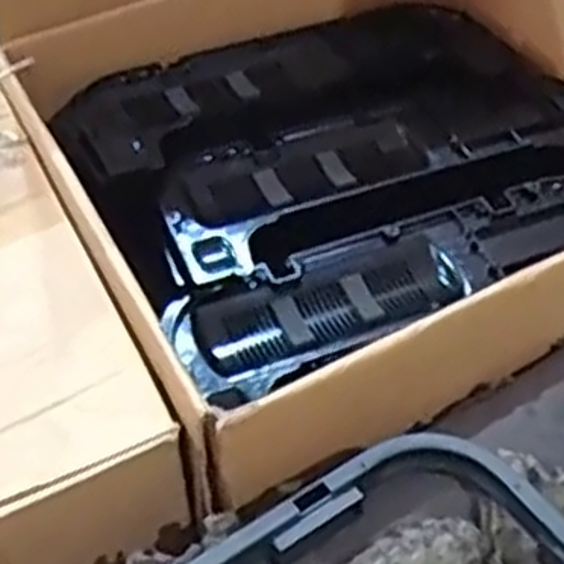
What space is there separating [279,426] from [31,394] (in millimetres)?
190

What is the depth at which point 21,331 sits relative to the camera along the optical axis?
0.807 m

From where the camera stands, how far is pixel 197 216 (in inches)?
37.93

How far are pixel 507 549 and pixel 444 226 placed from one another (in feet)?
1.150

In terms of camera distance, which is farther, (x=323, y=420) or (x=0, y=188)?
(x=0, y=188)

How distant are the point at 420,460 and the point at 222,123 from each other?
45.0 centimetres

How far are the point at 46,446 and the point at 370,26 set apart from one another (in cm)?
64.7

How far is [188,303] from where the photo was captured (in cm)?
92.3

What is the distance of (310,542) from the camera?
28.13 inches

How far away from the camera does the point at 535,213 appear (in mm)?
1003

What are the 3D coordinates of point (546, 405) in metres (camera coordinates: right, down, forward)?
(0.202, 0.093, 0.793)

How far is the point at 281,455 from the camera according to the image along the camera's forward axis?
2.503ft

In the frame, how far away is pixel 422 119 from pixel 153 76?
290mm

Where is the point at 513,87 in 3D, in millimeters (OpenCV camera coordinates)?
(246, -208, 1075)

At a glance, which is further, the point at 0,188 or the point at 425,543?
the point at 0,188

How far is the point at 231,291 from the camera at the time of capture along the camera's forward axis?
0.928 metres

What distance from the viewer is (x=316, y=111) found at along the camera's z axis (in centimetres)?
106.9

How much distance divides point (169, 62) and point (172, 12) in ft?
0.177

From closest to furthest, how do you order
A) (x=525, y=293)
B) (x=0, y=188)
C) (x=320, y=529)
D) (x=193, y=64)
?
1. (x=320, y=529)
2. (x=525, y=293)
3. (x=0, y=188)
4. (x=193, y=64)

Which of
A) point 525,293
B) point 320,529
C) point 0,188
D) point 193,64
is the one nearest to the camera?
point 320,529

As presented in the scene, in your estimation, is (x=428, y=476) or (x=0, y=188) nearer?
(x=428, y=476)

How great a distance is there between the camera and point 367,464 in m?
0.730

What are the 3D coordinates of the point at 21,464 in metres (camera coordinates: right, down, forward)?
(-0.182, 0.126, 0.726)
